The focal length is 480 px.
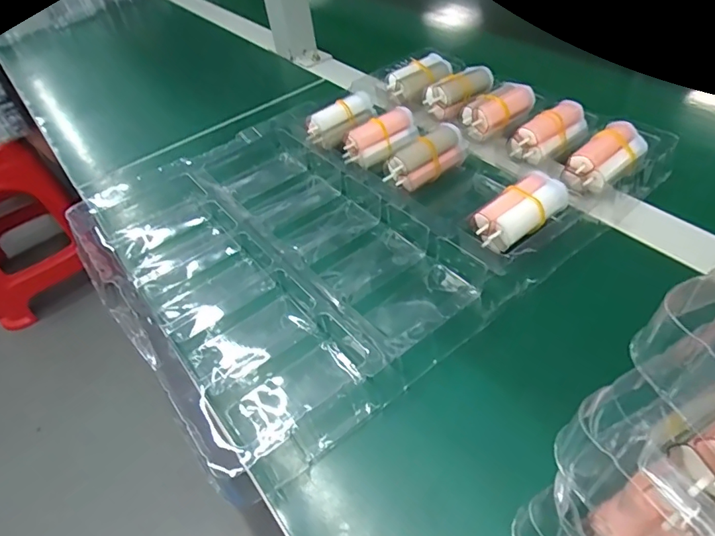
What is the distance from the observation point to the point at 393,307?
32.2cm

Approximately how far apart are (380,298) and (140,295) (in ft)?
0.516

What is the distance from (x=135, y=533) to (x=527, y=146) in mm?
1052

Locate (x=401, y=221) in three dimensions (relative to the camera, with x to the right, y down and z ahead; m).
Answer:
(0.034, -0.036, 0.375)

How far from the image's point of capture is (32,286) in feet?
2.968

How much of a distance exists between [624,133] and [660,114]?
0.882 meters

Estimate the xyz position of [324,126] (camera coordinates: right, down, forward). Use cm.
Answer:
(-3.0, -12.9, 43.9)

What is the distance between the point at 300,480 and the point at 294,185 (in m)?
0.249

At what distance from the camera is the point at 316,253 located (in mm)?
359

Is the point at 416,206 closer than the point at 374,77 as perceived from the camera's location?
Yes

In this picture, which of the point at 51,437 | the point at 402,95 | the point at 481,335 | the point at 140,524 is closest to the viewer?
the point at 481,335

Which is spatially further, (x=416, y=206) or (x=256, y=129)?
(x=256, y=129)

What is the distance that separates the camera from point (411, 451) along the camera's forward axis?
25.5 cm

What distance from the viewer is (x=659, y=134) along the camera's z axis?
0.373m

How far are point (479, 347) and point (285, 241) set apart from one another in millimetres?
164

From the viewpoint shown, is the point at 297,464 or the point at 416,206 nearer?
the point at 297,464

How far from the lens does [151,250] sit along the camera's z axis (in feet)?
1.199

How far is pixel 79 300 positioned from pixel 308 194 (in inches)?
31.58

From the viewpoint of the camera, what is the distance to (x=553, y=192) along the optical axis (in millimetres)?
336

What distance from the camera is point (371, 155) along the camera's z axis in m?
0.415

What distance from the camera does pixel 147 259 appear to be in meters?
0.362

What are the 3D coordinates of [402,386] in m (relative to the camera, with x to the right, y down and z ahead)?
(0.026, 0.068, 0.279)

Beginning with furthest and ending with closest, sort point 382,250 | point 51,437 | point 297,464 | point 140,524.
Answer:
point 140,524
point 51,437
point 382,250
point 297,464
